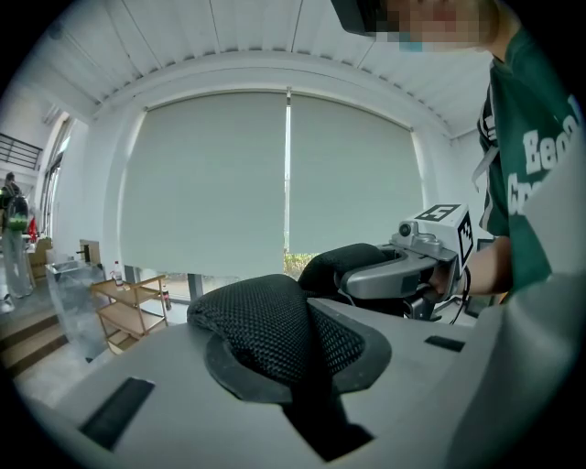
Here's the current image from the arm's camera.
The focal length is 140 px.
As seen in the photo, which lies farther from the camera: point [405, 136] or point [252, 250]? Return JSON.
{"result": "point [405, 136]"}

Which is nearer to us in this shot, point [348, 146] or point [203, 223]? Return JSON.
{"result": "point [203, 223]"}

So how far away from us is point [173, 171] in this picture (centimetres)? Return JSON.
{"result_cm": 98.9}

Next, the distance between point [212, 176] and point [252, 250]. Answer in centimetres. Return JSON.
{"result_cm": 73.0}

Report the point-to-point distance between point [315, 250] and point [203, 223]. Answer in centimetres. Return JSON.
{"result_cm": 98.1}

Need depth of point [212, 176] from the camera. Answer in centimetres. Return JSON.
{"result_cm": 105.3}

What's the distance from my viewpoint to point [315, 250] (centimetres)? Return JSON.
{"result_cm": 118.3}

